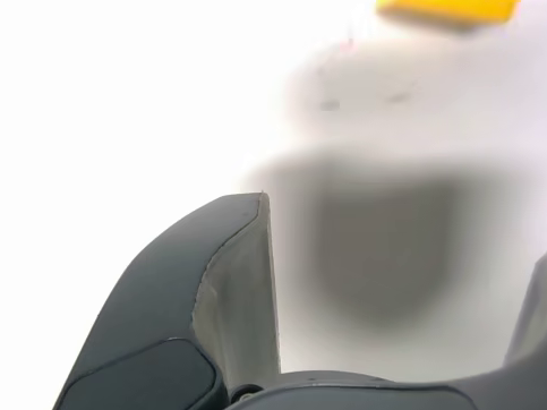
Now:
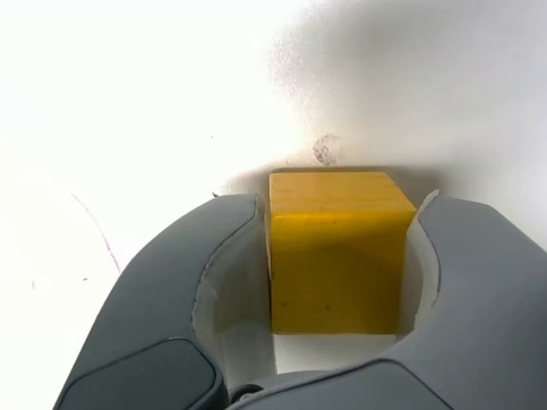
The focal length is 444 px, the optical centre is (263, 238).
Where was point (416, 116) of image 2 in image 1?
out of view
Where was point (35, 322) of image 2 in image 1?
[112, 73]
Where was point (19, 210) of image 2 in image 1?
out of view
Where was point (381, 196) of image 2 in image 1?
out of view
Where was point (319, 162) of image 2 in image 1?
out of view
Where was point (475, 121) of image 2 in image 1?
out of view
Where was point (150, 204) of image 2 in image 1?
out of view
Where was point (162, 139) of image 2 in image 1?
out of view
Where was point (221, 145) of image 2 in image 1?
out of view
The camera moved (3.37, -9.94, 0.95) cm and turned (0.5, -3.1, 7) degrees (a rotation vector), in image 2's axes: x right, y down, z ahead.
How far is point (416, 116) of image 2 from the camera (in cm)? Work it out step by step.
Same point in image 1: out of view, so can't triangulate
Estimated depth ~ 15.0 cm
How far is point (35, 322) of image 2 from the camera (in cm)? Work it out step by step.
Same point in image 1: (112, 73)
Lens distortion: small
Corrected for the turn = (112, 73) rotated by (-0.5, 3.1, -7) degrees = (120, 98)
Disparity in y = 98 - 322 = -224 px
Pixels from centre = 98 - 238 = -140 px
Depth = (focal length * move down - pixels from centre * move ahead) / disparity = (444 * (-9.94) - (-140) * 0.95) / (-224) = (-4413.36 - (-133)) / (-224) = -4280.36 / (-224) = 19.1 cm
